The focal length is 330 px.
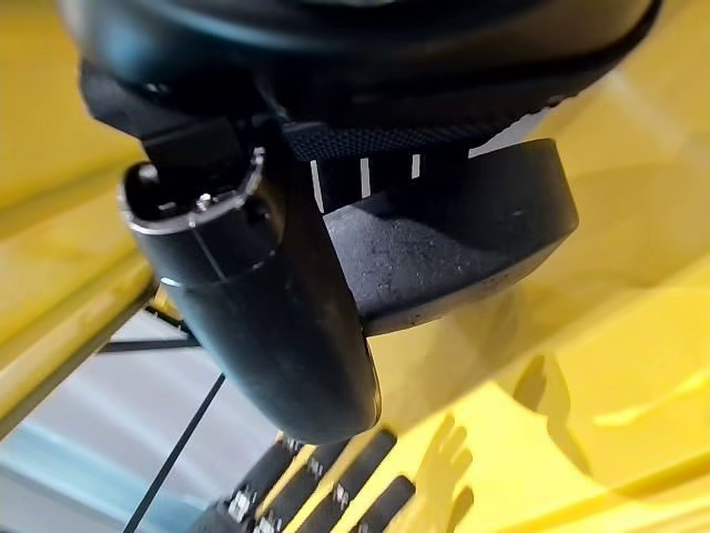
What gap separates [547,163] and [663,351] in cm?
11.5

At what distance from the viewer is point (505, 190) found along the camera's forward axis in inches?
3.60

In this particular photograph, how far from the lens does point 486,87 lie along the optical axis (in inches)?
2.15

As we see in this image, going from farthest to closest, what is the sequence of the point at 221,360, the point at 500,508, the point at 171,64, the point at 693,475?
1. the point at 500,508
2. the point at 693,475
3. the point at 221,360
4. the point at 171,64

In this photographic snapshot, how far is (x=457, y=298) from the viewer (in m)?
0.092

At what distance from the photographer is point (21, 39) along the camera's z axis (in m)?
0.148

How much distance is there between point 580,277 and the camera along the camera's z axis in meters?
0.195

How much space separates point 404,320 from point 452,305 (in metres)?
0.014

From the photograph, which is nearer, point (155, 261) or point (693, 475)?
point (155, 261)

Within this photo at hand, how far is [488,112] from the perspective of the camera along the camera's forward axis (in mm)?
60

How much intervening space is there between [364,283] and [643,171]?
0.677 feet

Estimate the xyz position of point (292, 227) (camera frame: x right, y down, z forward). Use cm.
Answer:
(-1.1, -0.9, 6.2)

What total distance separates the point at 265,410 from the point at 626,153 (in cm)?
26.2

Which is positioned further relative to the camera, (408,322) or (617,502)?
(617,502)

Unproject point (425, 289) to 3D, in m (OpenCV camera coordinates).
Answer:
(0.019, 0.004, 0.090)

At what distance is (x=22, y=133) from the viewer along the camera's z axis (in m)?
0.180

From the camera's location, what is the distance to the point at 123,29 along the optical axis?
0.044 meters

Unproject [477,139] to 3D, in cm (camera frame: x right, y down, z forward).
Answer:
(2.7, -3.0, 7.4)

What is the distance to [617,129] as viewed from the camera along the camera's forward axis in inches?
9.26

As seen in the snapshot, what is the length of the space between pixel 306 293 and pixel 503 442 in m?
0.178

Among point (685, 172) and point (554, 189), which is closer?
point (554, 189)

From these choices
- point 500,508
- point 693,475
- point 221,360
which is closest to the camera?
point 221,360

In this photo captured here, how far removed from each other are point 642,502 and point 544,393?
5.7 cm
